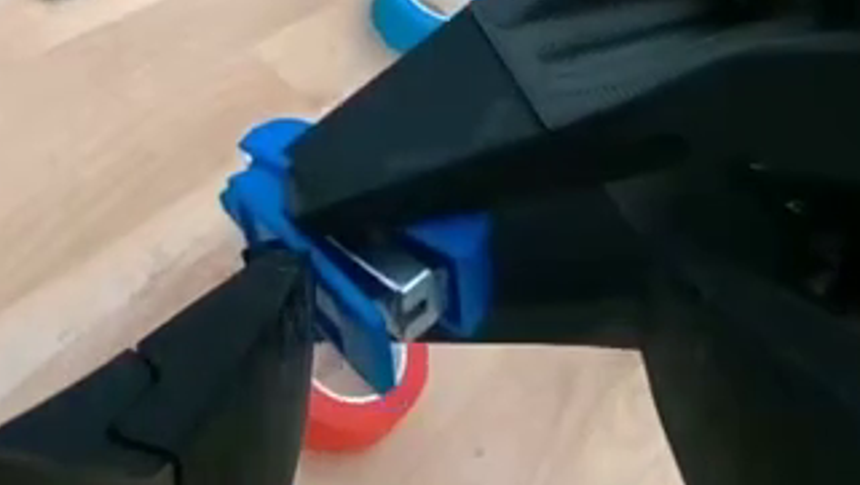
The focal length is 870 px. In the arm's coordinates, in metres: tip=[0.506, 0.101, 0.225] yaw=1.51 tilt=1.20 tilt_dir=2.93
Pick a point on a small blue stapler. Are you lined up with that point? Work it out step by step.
Small blue stapler: at (346, 266)
Where the gripper would land, going straight down: (473, 270)
Gap right in the image ≈ -0.015 m
Gap up in the image ≈ -0.001 m
Image right, in the arm's axes = (cos(yaw), sin(yaw)) = (cos(1.51), sin(1.51)) = (0.061, 0.998)
Image up, in the arm's axes = (-sin(yaw), cos(yaw)) = (-0.998, 0.061)
Move = gap right × image right + gap up × image up = -0.015 × (0.061, 0.998) + (-0.001) × (-0.998, 0.061) = (0.000, -0.015) m
Goal = tip + move = (0.506, 0.101) + (0.000, -0.015) = (0.506, 0.086) m
Distance to move = √(0.000² + (-0.015)²) = 0.015 m
Lined up (within 0.02 m)? 0.015 < 0.02, so yes
